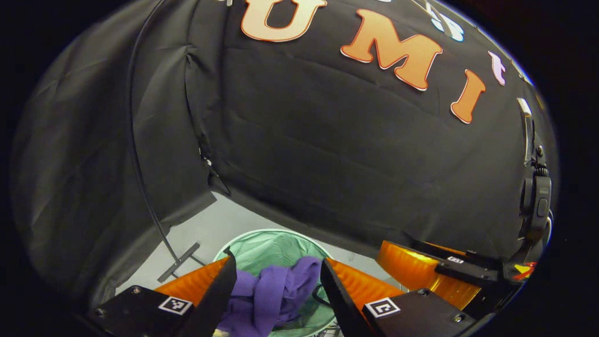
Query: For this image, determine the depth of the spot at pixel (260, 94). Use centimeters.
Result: 63.4 centimeters
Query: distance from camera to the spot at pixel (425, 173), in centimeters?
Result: 66.8 centimeters
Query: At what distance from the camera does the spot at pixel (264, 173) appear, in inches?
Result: 32.6 inches
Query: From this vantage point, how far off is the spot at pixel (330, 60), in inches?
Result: 20.6 inches
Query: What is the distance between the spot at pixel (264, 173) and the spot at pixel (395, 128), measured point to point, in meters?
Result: 0.596 meters
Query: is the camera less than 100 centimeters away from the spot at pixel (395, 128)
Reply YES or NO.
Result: YES
